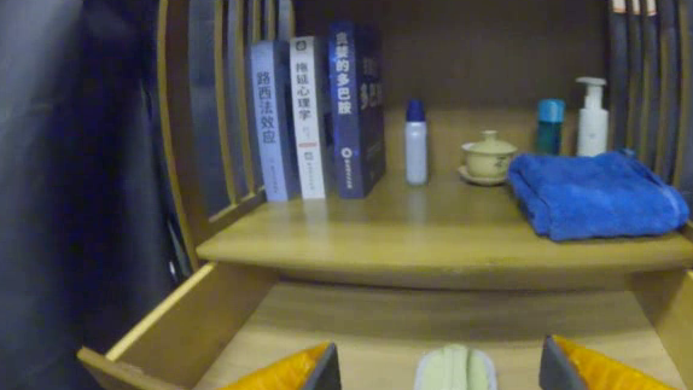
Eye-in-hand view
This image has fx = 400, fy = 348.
**Is it the folded blue towel at (597,195) or the wooden drawer at (383,330) that's farther from the camera? Tell me briefly.**
It would be the wooden drawer.

**please estimate depth for the countertop at (431,233)
Tell me briefly.**
I'd say 40.9 cm.

**please estimate depth for pixel (549,268)
Tell me briefly.**
31.2 cm, roughly.

**How far off is pixel (349,29) from whoever took this picture? Tell me briefly.**
Roughly 48.2 cm.

**Which has the larger depth value, pixel (383,252) or pixel (419,155)? Tell me briefly.**
It's pixel (419,155).

**What distance separates pixel (158,326) from the camera? Tell me briefly.**
The depth is 32.2 cm.

